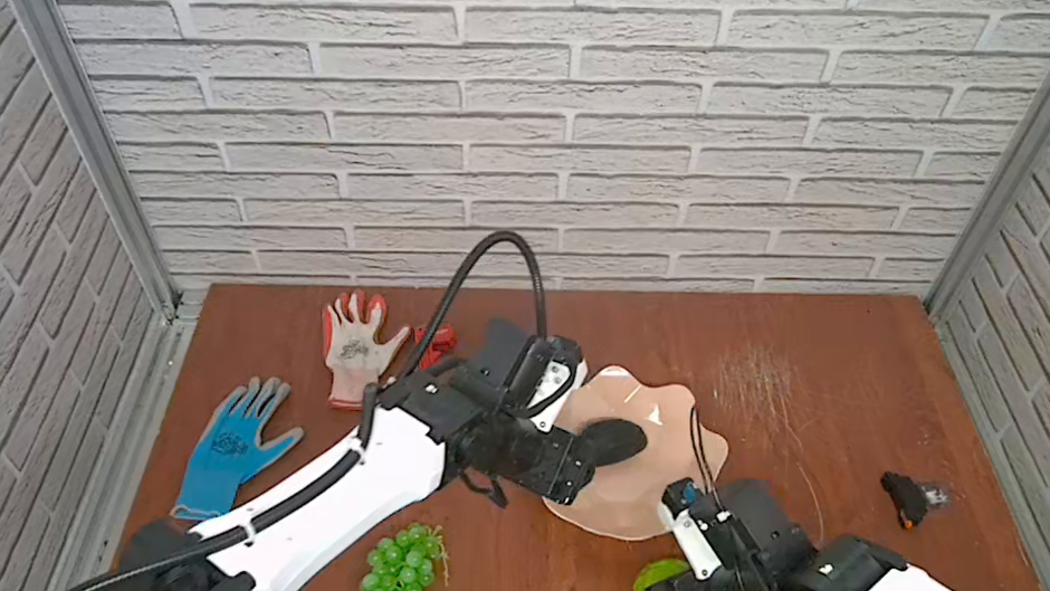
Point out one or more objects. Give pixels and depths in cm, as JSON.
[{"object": "black utility knife", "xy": [910, 499], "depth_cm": 101.5}]
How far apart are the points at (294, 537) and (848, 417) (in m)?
0.861
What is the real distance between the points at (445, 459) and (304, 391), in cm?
58.2
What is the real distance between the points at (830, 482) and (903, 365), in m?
0.262
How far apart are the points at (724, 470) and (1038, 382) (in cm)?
44.5
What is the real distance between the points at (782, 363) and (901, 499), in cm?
25.8
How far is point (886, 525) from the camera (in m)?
1.023
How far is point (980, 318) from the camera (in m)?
1.188
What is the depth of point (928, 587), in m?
0.578
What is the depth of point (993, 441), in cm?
115.4
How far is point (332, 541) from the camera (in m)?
0.528
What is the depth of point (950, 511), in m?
1.027
